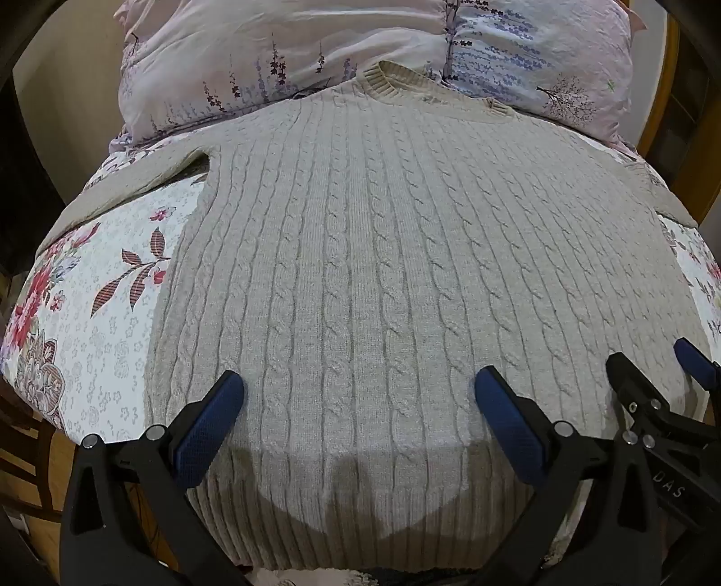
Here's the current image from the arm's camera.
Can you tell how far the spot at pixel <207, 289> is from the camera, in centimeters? 13.6
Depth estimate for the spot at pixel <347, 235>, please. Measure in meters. 0.155
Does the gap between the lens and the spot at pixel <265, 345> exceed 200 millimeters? no
